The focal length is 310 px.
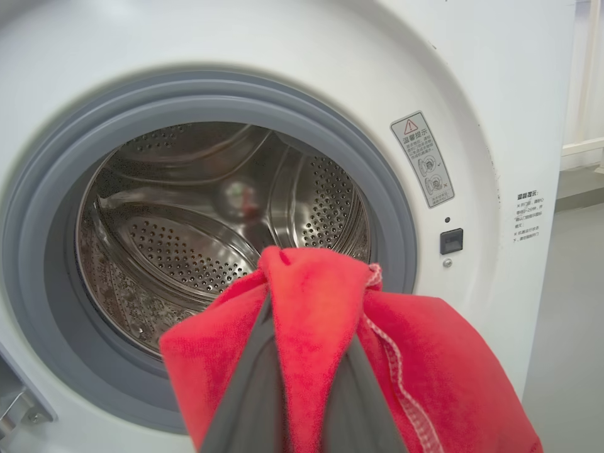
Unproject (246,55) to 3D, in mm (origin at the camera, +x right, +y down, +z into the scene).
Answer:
(-36, -111, 202)

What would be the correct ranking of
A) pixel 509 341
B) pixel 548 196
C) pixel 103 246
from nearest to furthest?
pixel 548 196 → pixel 509 341 → pixel 103 246

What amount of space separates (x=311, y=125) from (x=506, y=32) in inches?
5.92

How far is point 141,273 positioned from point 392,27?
0.60 metres

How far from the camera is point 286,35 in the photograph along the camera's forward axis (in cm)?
20.2

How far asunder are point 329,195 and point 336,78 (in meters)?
0.40

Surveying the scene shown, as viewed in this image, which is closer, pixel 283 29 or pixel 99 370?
pixel 283 29

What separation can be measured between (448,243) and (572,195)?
4.566ft

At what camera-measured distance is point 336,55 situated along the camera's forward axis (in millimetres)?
211

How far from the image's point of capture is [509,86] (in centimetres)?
22.0

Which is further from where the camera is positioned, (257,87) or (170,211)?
(170,211)

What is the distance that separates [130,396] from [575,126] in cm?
184.0

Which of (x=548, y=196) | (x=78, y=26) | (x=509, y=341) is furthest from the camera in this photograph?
(x=509, y=341)

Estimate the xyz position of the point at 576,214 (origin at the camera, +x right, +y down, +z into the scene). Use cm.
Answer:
(113.8, -5.3, 119.6)

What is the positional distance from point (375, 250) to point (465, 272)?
0.09 metres

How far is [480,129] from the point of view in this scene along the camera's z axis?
229 millimetres

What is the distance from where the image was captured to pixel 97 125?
0.20 meters

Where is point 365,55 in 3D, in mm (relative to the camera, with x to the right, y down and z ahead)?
(44, -118, 213)

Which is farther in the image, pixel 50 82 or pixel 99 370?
pixel 99 370

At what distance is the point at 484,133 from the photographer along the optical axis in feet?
0.75

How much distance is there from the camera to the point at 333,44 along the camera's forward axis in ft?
0.68

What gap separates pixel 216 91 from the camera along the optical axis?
20.9 centimetres

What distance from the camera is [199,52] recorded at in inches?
7.79
